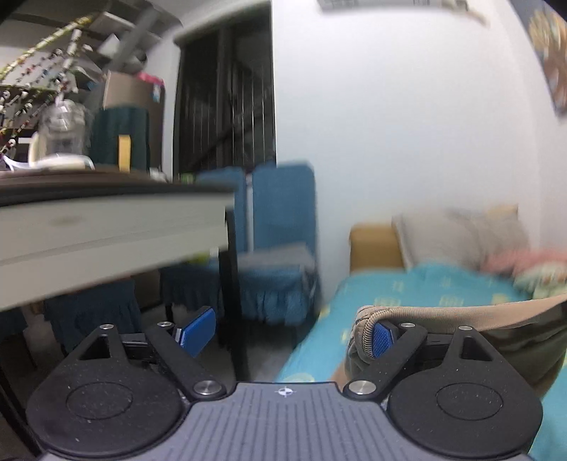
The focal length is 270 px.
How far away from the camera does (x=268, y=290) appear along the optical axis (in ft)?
3.531

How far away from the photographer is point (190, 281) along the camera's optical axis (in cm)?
118.3

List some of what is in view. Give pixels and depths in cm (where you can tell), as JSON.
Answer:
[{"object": "tan knitted garment", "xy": [461, 316]}, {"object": "dark barred doorway", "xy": [227, 99], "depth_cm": 160.9}]

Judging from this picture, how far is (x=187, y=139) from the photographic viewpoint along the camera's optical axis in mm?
1787

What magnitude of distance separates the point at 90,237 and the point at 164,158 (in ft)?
5.454

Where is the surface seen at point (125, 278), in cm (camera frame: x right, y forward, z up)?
(-66.2, 93.6, -12.8)

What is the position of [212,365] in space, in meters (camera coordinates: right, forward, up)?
(-0.342, 1.089, -0.538)

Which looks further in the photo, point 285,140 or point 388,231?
point 285,140

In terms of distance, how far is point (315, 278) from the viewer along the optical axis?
46.14 inches

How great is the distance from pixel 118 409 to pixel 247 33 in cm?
213.7

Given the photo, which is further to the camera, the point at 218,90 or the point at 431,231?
the point at 218,90

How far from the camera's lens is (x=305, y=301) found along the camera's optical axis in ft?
3.570

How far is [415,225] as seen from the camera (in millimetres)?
1043

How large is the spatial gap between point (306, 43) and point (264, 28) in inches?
16.91

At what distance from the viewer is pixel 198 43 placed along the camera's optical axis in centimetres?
159.0

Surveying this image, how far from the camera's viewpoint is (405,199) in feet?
3.936

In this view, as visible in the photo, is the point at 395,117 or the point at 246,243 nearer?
the point at 395,117

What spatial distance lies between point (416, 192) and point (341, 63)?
836 millimetres
